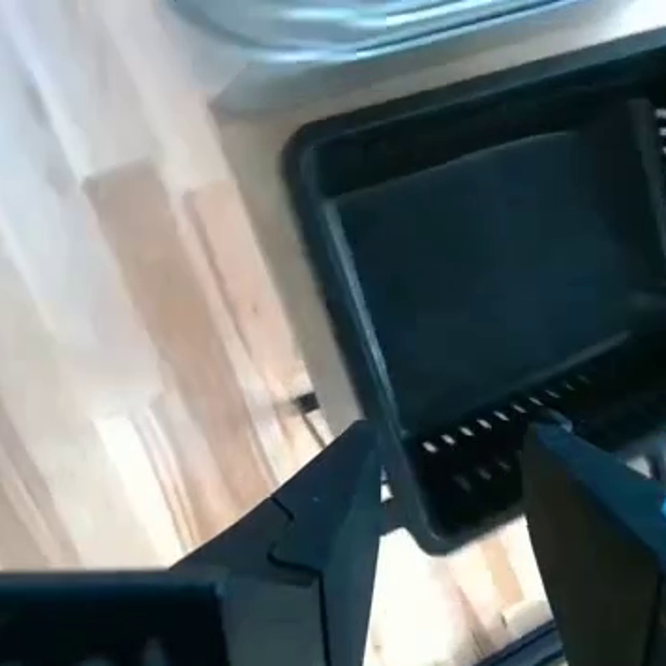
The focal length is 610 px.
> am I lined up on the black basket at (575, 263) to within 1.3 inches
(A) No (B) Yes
A
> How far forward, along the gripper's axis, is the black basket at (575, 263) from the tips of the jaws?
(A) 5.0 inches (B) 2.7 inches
A
